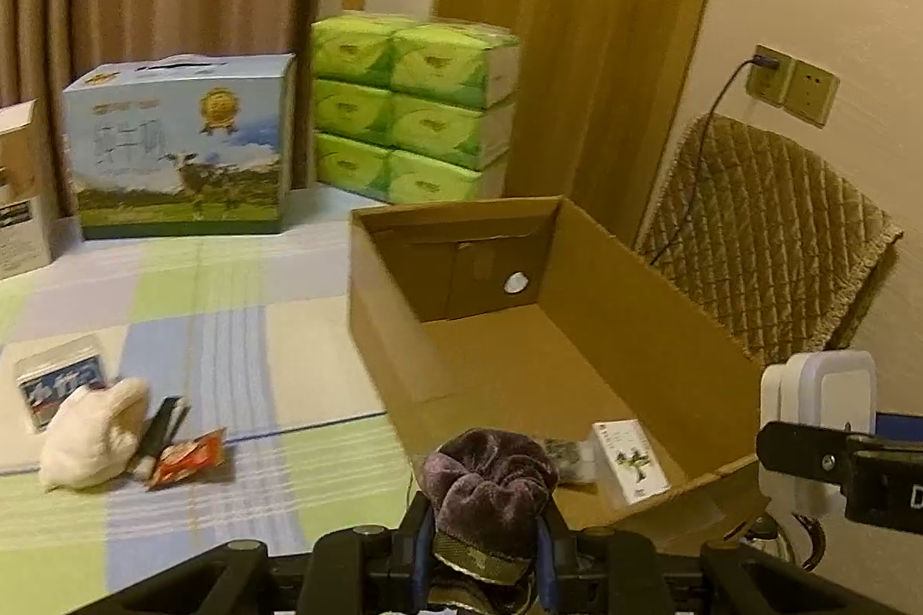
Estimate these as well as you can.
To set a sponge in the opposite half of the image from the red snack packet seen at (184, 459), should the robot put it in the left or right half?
right
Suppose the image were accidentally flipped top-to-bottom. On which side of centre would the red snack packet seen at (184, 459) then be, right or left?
left
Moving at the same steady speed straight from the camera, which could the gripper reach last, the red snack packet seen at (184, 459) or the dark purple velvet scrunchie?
the red snack packet
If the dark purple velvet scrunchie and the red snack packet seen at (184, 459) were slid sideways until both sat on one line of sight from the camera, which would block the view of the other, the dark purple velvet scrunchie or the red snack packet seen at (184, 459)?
the dark purple velvet scrunchie
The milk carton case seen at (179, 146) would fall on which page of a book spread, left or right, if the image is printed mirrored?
right
